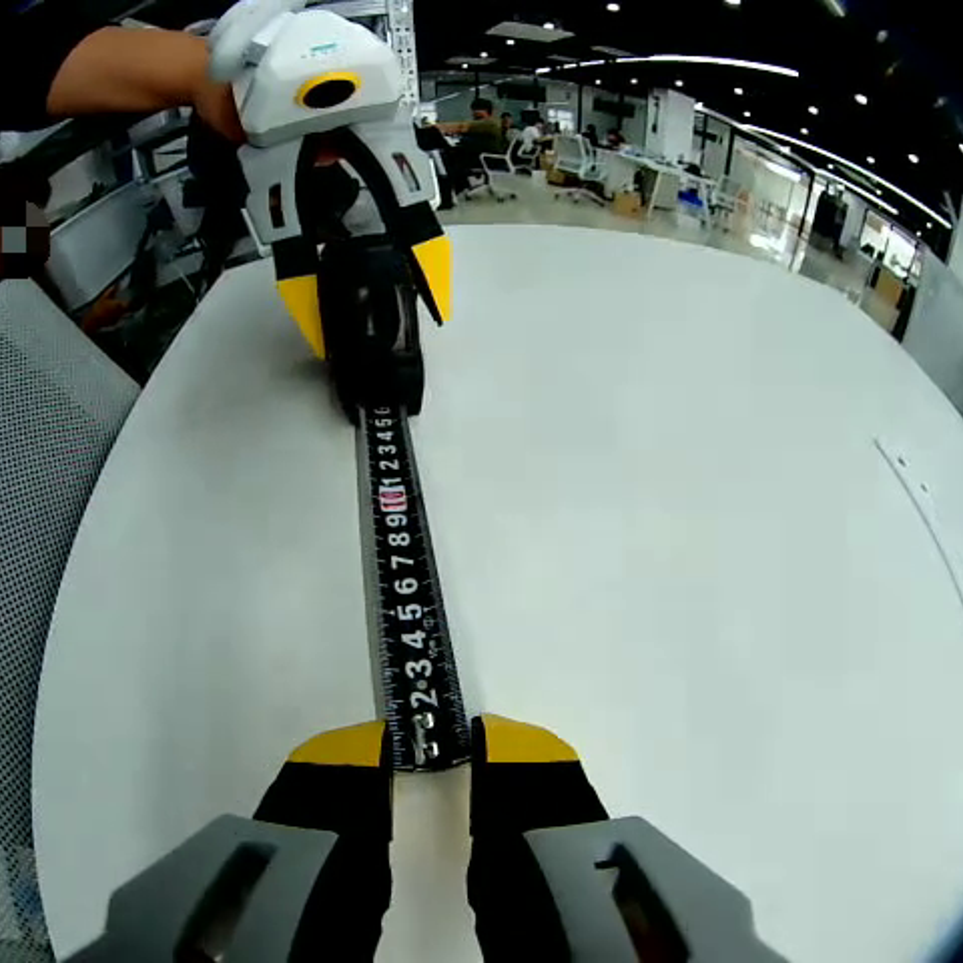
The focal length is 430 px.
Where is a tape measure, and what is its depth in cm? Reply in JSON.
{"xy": [426, 721], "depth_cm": 11.3}
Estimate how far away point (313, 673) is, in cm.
14.0
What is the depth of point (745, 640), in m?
0.131
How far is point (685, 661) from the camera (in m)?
0.131
